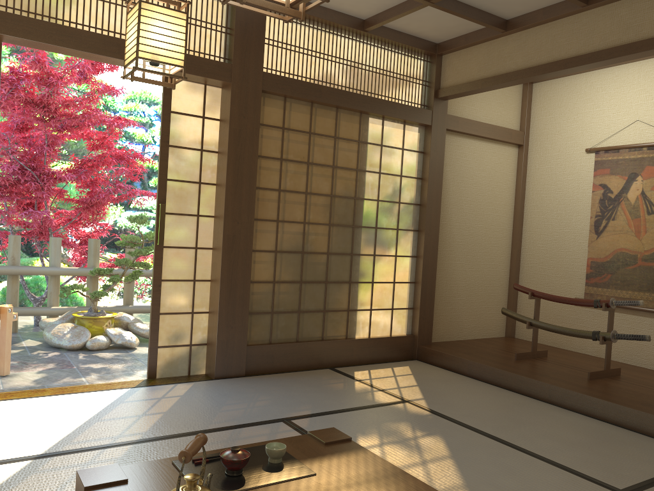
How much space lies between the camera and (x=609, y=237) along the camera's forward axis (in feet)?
17.5

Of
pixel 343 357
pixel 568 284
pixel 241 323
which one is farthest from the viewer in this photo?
pixel 568 284

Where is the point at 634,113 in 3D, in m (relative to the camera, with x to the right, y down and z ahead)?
(2.82, -1.21, 5.19)

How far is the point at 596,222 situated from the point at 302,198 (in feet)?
9.48

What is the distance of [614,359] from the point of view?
17.3 feet

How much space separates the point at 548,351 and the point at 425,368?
1.38 m

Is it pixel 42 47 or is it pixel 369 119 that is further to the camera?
pixel 369 119

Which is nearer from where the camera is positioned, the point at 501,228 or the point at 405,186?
the point at 405,186

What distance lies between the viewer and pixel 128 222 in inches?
396

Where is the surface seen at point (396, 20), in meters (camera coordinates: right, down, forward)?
(0.59, -1.92, 4.83)

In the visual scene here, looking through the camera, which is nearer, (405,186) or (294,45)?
(294,45)

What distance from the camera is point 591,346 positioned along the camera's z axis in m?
5.45

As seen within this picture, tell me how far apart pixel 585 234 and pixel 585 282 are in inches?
18.5

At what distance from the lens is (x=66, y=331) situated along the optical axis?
546cm

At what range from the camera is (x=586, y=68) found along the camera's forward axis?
4.17 metres

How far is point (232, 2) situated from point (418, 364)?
409 centimetres

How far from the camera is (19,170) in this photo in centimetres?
629

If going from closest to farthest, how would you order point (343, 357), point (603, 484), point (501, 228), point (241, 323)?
1. point (603, 484)
2. point (241, 323)
3. point (343, 357)
4. point (501, 228)

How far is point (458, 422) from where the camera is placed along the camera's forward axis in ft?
11.9

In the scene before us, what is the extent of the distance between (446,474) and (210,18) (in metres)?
3.46

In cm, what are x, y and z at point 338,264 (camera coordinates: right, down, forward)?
(10, 16, 496)

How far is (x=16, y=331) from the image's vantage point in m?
6.00

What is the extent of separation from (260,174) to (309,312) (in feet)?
4.08
